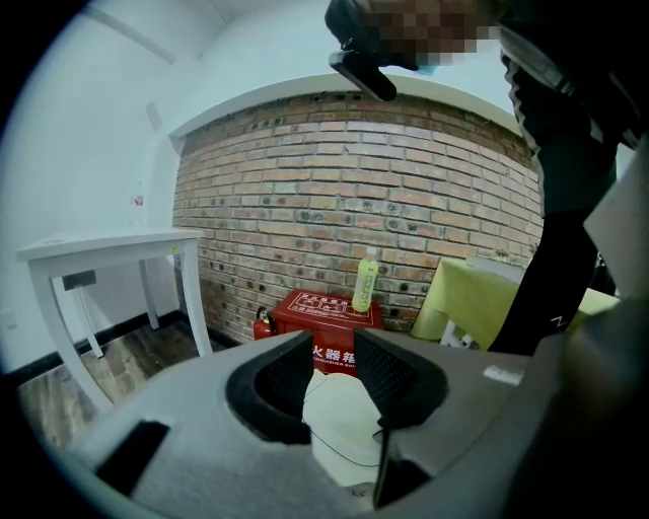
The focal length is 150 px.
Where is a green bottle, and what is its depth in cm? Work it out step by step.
Location: (368, 268)
Edges: (360, 311), (372, 247)
Apparent span = sqrt((372 - 360)^2 + (311 - 247)^2) = 65 px
Physical span: about 21.8 cm
Depth = focal length * physical span / apparent span = 150 * 21.8 / 65 = 50.3 cm
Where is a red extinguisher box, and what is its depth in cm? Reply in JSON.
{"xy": [332, 319], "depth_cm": 44.8}
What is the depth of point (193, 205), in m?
0.735
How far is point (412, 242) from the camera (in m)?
0.534
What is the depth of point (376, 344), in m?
0.078
